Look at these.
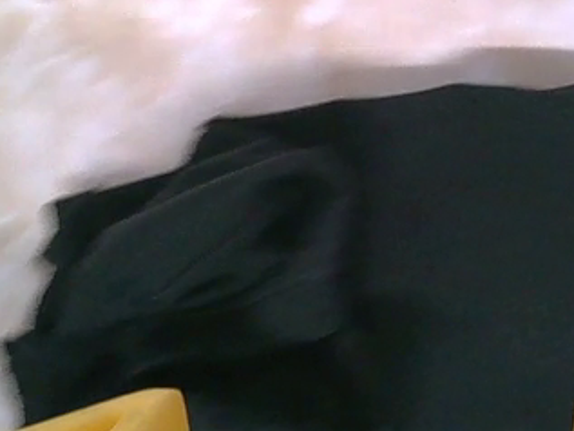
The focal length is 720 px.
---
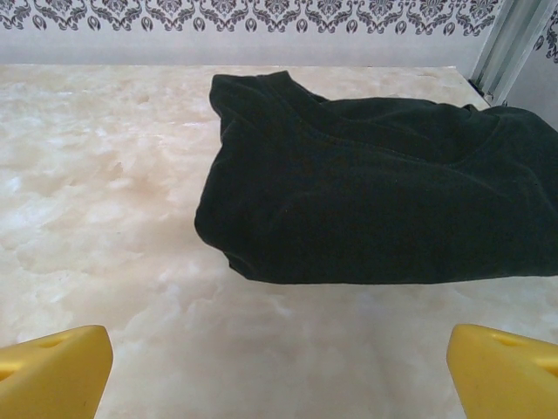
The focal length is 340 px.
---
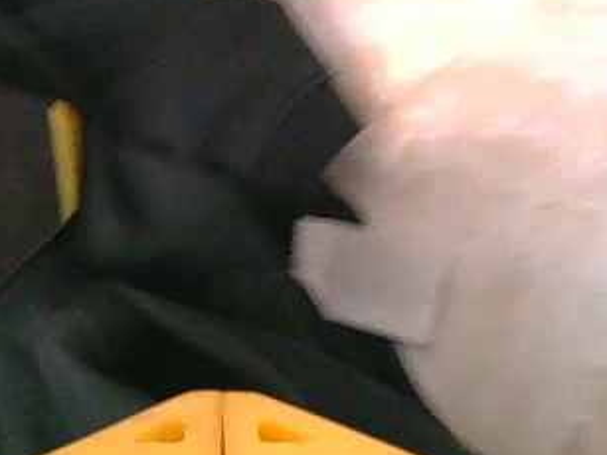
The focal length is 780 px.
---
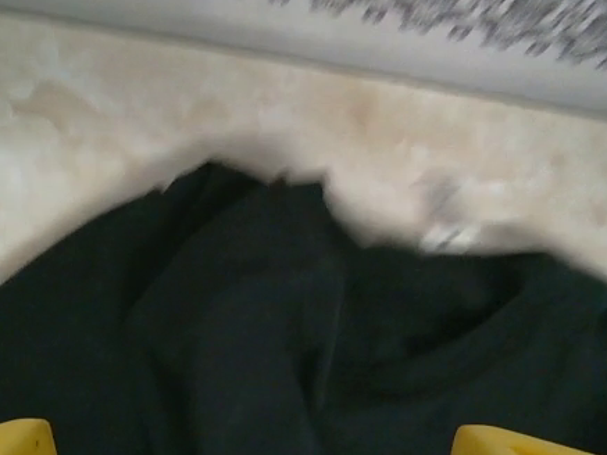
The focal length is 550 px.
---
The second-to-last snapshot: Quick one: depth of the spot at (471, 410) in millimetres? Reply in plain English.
I'd say 241mm.
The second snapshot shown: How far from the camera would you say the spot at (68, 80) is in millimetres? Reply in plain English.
About 375mm from the camera.
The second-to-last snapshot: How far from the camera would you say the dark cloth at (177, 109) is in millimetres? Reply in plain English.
Around 264mm.
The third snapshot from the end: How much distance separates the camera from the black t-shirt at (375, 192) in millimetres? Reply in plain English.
Looks like 194mm.
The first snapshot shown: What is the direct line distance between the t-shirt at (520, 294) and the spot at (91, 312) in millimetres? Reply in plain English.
Approximately 159mm.
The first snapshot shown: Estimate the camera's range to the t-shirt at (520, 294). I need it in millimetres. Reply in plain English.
Maybe 263mm.
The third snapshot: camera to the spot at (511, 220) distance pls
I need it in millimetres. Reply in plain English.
The camera is 251mm from the spot at (511, 220).
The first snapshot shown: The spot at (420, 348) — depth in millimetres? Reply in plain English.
Approximately 263mm.
